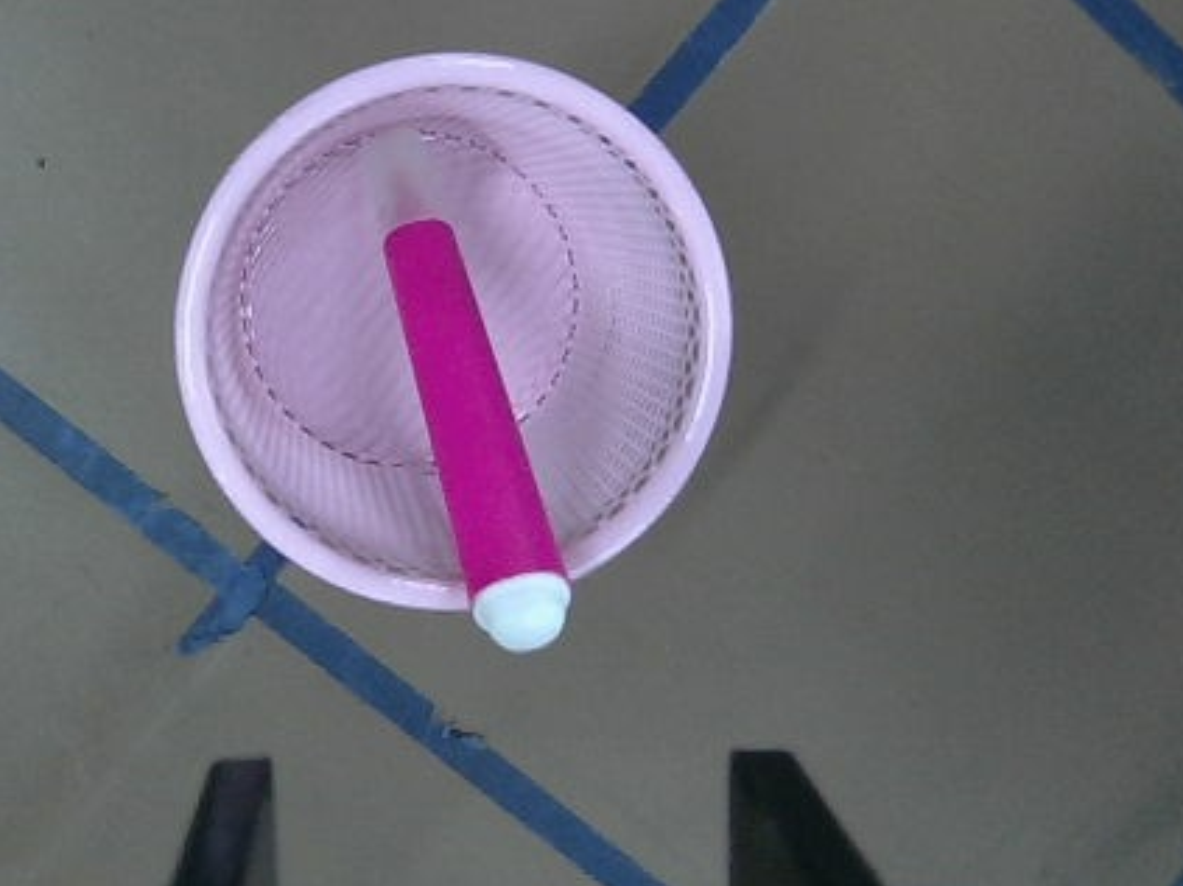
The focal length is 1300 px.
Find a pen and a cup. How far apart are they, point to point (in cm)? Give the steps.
Pen: pixel (468, 417), depth ≈ 21.7 cm
Cup: pixel (197, 342), depth ≈ 20.7 cm
Gap across the image ≈ 4.5 cm
Depth gap = 21.7 - 20.7 = 1.0 cm
Straight-line distance = √(gap across the image² + depth gap²) = √(4.5² + 1.0²) = 4.6 cm
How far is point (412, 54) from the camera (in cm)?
30.0
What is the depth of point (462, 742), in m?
0.32
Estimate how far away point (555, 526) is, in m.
0.24
